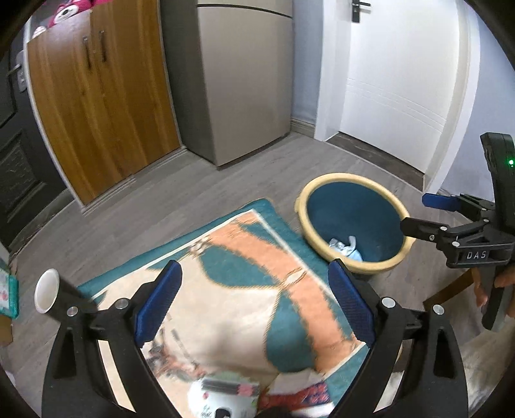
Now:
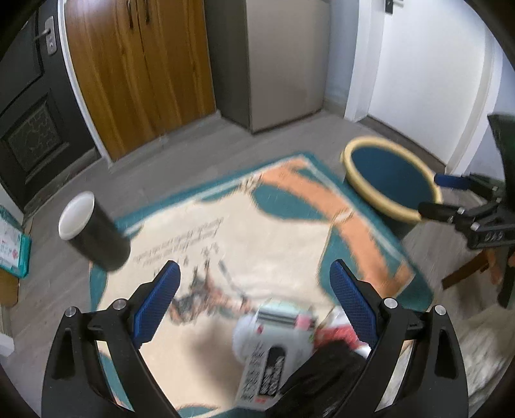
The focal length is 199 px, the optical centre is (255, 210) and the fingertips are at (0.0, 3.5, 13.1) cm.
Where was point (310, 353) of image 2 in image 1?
[255, 413]
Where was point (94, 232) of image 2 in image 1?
[63, 305]
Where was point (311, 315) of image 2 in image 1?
[252, 384]
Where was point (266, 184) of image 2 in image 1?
[214, 246]
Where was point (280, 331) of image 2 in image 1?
[224, 397]
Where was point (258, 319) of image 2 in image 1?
[204, 387]
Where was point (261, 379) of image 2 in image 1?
out of view
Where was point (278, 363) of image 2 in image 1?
out of view
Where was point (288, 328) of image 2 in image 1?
[231, 395]
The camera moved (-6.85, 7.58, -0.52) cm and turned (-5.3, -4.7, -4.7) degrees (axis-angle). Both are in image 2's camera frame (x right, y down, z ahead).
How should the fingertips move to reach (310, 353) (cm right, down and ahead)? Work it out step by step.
In image 1: (255, 413)
Lens distortion: too large to triangulate
Depth ≈ 17.0 cm
Right of the camera ≈ 6.1 cm
Down from the camera ≈ 15.7 cm
Offset = (right, down, depth) - fingertips = (6.1, 15.7, 17.0) - (0.0, 3.5, 13.1) = (6.1, 12.2, 3.9) cm
Between the fingers? no
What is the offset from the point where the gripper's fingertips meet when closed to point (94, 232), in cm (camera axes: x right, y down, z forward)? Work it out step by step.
In image 1: (63, 305)
Lens distortion: too large to triangulate
Depth ≈ 20.2 cm
Right of the camera ≈ -21.8 cm
Down from the camera ≈ 2.9 cm
Offset = (right, down, depth) - fingertips = (-21.8, 2.9, 20.2) - (0.0, 3.5, 13.1) = (-21.8, -0.6, 7.1) cm
Between the fingers? no
